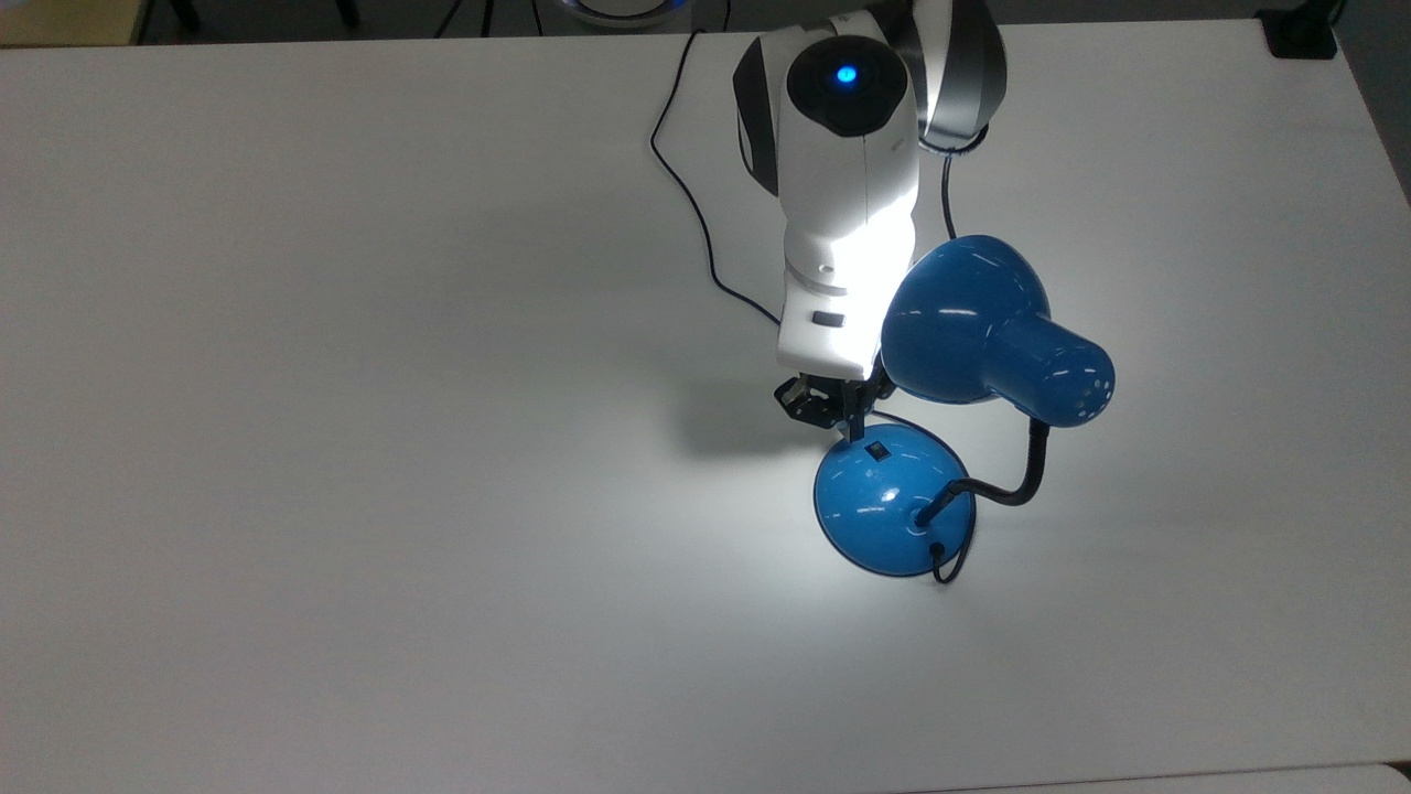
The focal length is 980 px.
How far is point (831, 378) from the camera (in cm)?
75.8
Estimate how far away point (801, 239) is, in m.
0.63
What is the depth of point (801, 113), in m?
0.56
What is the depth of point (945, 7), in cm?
63.7
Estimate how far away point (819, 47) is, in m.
0.58
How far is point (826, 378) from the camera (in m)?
0.76
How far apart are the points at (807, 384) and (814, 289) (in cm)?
11.8
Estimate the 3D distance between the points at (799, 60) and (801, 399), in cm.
28.0
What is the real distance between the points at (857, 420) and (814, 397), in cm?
4.9
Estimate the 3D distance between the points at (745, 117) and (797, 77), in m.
0.08
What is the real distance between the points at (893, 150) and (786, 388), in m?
0.25
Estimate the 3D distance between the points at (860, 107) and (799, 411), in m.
0.28
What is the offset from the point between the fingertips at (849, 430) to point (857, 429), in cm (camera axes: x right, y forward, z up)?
0.4, -1.6, 0.1
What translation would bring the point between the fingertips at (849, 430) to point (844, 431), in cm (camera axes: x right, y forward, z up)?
-0.6, -1.6, 0.0
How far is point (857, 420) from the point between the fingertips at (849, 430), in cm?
2.7
